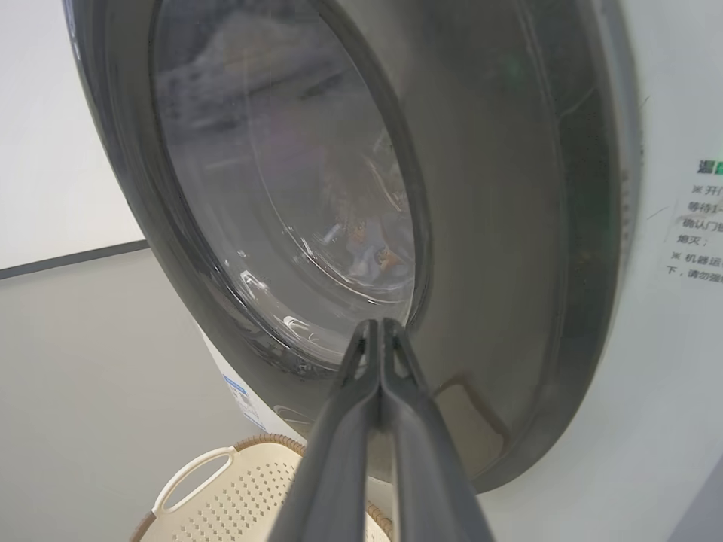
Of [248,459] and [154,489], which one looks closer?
[248,459]

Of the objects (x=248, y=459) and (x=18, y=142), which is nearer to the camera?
(x=248, y=459)

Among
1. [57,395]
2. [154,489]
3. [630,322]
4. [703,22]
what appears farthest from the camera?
[57,395]

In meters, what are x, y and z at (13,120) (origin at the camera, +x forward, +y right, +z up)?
(1.137, -1.107, 0.480)

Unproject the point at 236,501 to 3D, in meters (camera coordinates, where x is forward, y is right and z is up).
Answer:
(0.481, -0.163, -0.300)

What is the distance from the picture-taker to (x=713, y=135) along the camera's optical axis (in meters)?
0.102

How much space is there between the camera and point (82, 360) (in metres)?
0.862

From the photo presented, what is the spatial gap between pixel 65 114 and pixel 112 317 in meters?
0.727

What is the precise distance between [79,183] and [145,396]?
95.6 centimetres

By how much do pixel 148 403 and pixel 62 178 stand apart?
996 millimetres

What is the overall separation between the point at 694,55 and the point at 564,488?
208 mm

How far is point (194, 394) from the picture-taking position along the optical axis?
0.722 m

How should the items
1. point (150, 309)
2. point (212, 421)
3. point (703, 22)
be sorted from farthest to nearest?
1. point (150, 309)
2. point (212, 421)
3. point (703, 22)

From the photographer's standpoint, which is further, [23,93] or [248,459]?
[23,93]

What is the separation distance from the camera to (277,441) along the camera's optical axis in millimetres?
445

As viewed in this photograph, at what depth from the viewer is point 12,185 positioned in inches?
47.35

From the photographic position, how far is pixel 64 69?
1139mm

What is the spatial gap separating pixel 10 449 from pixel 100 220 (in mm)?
909

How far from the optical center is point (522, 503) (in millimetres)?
227

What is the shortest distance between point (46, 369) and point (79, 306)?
27.1cm

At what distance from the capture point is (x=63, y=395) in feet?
2.534

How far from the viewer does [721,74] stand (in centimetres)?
9.4

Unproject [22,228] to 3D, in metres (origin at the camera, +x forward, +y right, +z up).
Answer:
(1.260, -1.177, 0.148)
